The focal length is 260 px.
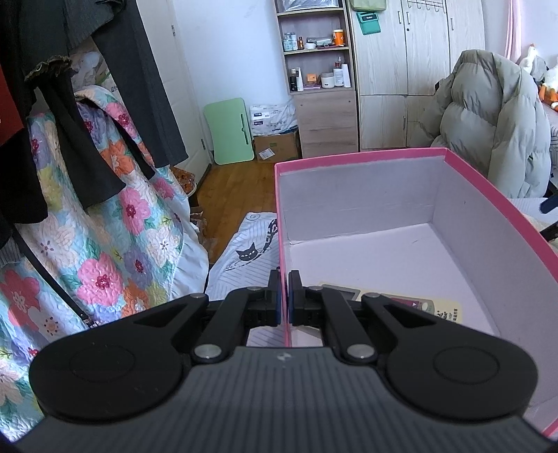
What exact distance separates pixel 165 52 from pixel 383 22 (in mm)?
1553

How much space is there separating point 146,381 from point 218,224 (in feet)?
5.27

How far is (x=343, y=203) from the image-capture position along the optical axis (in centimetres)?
28.5

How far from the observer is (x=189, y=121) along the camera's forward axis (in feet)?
6.35

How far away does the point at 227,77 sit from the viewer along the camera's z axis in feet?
6.23

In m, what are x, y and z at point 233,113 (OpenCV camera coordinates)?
(-0.412, -0.873, 2.095)

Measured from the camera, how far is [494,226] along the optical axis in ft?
0.59

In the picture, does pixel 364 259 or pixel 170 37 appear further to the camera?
pixel 170 37

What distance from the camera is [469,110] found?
27.85 inches

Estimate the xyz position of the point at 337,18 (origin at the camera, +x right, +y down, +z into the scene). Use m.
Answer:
(0.402, -1.413, 1.442)

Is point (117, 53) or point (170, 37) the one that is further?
point (170, 37)

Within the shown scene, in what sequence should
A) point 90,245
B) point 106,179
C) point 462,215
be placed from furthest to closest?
1. point 106,179
2. point 90,245
3. point 462,215

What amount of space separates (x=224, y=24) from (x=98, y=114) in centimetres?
151.1

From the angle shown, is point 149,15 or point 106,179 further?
point 149,15

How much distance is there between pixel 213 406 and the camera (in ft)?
0.14

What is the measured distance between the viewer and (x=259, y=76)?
1.87 m

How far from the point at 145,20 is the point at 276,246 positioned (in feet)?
6.00

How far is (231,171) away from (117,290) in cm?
169.1

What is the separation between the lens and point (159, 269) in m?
0.89

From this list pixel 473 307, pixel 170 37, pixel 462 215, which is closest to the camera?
pixel 473 307

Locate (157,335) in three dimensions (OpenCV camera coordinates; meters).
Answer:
(-0.035, 0.034, 0.062)

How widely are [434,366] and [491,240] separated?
0.21 meters

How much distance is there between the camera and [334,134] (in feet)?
6.04
